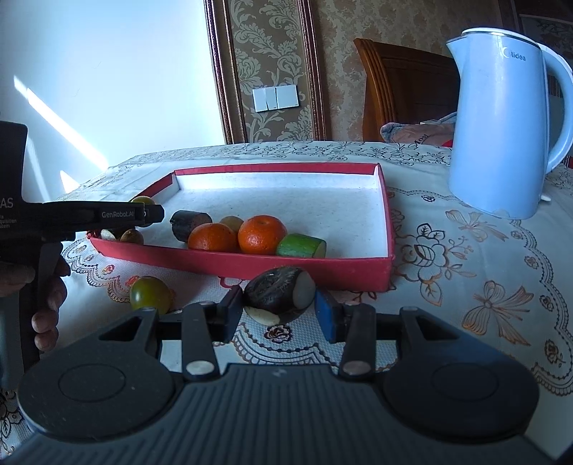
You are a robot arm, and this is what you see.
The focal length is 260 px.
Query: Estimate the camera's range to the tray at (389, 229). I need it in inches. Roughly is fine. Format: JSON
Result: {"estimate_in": 8}
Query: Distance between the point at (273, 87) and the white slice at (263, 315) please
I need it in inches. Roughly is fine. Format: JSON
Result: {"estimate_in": 37}
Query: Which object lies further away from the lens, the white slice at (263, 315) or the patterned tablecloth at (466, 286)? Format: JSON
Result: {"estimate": "patterned tablecloth"}
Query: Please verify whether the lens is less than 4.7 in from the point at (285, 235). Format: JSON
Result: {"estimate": false}
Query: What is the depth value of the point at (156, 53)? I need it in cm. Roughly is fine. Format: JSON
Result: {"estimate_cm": 74}
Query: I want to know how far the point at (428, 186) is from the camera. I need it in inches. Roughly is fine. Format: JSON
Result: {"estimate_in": 13}
